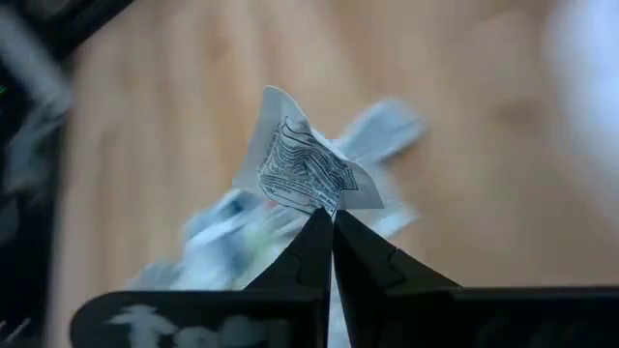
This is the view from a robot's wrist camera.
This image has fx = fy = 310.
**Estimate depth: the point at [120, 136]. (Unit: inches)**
The point at [120, 136] sits about 14 in away.

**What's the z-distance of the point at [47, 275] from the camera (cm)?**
Roughly 34 cm from the viewpoint.

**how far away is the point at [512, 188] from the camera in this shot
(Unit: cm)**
Roughly 17 cm.

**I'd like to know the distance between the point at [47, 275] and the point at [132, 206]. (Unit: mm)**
It's about 139 mm.

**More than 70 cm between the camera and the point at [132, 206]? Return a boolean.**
false

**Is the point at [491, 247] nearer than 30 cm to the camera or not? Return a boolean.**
true

